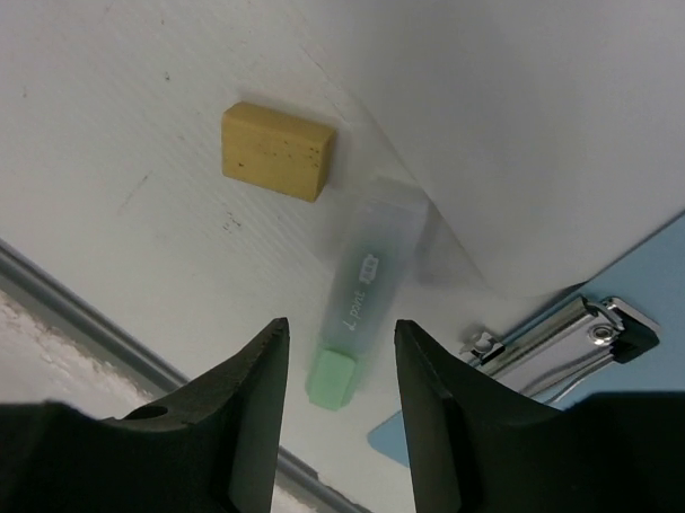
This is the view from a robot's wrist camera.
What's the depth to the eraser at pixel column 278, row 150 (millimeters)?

I'd say 133mm.

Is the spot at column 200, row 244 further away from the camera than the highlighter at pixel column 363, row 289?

yes

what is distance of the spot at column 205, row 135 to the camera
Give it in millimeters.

I'd say 151mm.

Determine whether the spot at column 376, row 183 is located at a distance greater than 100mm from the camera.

yes

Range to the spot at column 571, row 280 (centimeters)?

Approximately 14.6cm.

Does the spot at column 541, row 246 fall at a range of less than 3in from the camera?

no

